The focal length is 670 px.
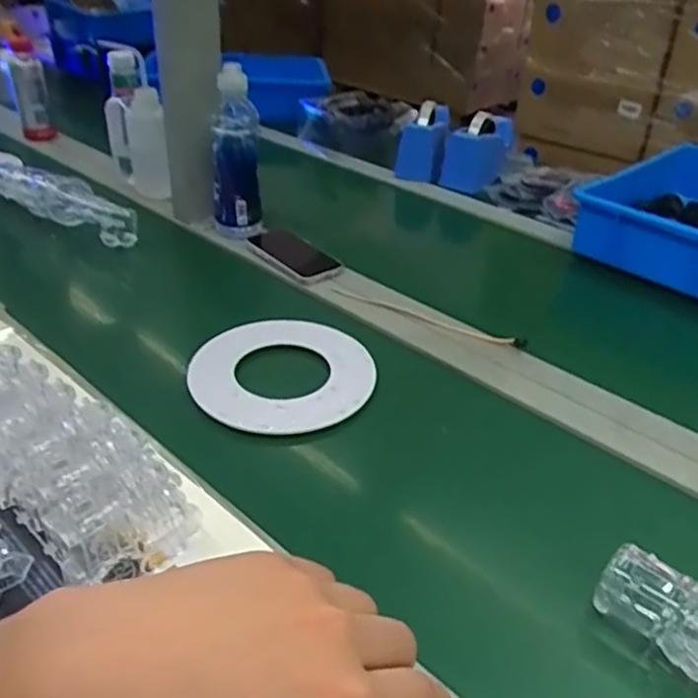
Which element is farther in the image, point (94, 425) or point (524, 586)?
point (524, 586)

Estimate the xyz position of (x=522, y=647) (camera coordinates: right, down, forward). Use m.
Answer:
(0.192, 0.330, 0.741)

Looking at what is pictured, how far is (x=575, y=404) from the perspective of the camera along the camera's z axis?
691mm

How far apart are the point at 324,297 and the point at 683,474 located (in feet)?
1.537

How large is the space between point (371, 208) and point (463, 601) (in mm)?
855

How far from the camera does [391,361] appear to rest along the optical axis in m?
0.730

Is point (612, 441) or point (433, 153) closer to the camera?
point (612, 441)

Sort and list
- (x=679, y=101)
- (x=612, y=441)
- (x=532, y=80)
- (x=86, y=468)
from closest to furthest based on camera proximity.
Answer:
(x=86, y=468)
(x=612, y=441)
(x=679, y=101)
(x=532, y=80)

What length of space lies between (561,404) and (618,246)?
0.368m

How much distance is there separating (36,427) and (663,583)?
0.462 metres

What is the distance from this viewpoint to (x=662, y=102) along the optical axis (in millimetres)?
1850

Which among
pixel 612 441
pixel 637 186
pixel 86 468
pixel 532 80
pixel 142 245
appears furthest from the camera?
pixel 532 80

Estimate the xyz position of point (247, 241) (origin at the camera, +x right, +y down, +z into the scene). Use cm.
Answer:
(-15.1, -16.1, 99.6)

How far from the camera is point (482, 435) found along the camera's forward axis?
2.285 ft

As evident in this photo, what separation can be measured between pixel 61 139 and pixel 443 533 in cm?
106.3

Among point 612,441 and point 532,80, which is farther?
point 532,80

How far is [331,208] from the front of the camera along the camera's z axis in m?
1.403

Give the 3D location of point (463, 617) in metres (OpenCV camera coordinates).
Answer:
(0.130, 0.304, 0.758)

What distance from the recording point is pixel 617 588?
47.1 cm

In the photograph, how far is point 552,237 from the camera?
3.602ft

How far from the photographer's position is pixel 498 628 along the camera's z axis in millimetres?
750

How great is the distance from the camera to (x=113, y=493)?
44.2 cm

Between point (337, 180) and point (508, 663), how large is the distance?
90.7cm
